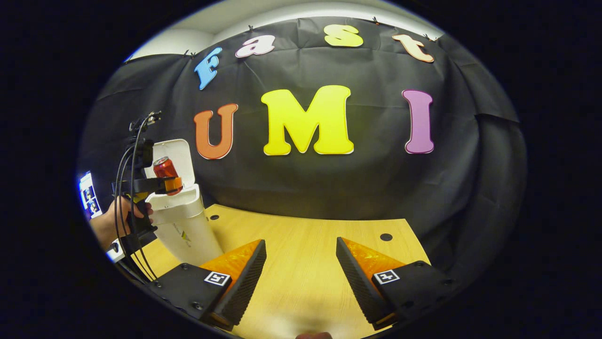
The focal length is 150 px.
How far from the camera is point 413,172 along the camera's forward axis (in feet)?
1.625

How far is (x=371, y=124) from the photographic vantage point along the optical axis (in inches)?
18.83

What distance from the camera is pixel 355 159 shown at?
1.736ft

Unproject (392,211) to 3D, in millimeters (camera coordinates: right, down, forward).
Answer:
(426, 198, 594)

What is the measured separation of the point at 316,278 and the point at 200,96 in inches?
44.32

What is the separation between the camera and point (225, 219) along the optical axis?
67.7 cm

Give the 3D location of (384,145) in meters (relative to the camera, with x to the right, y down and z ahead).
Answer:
(0.303, -0.121, 0.485)

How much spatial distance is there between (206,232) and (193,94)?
91.9 centimetres

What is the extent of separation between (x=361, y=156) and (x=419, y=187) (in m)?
0.330

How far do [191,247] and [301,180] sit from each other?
1.613ft

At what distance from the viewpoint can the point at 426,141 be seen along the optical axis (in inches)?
17.06

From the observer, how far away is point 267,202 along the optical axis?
0.698 m

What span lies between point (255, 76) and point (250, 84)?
0.056 metres

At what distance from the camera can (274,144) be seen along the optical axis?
1.920 ft

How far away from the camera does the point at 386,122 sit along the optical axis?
459mm

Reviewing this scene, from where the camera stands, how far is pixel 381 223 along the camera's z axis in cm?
61.2

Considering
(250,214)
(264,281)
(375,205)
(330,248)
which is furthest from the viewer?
(250,214)

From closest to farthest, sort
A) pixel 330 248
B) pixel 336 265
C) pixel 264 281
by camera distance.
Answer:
pixel 264 281, pixel 336 265, pixel 330 248

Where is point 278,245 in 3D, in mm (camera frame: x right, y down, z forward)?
(-91, 311, 520)

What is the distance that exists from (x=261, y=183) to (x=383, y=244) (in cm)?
60.0

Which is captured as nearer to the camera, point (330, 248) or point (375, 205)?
point (330, 248)

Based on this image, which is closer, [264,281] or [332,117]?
[264,281]

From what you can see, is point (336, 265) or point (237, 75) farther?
point (237, 75)
